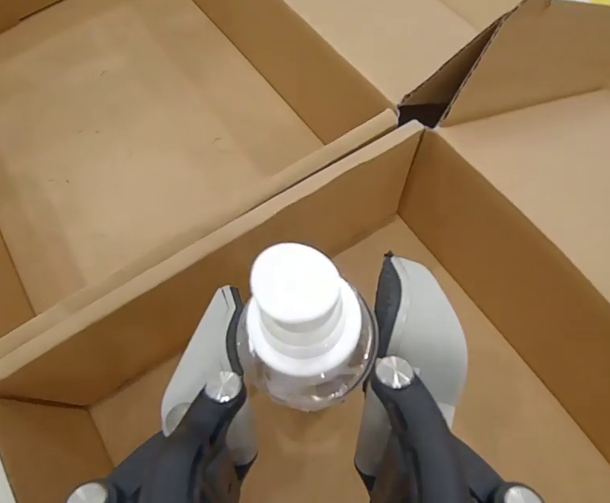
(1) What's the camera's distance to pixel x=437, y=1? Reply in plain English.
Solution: The z-distance from the camera to pixel x=437, y=1 is 341 mm.
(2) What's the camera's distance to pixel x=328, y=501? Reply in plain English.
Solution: The z-distance from the camera to pixel x=328, y=501 is 165 mm.
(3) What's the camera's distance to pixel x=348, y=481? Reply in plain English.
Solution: The z-distance from the camera to pixel x=348, y=481 is 168 mm.
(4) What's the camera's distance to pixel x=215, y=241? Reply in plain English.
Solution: The z-distance from the camera to pixel x=215, y=241 is 155 mm.
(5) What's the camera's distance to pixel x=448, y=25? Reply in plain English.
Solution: The z-distance from the camera to pixel x=448, y=25 is 312 mm.
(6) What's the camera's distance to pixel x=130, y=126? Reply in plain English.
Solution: The z-distance from the camera to pixel x=130, y=126 is 269 mm.
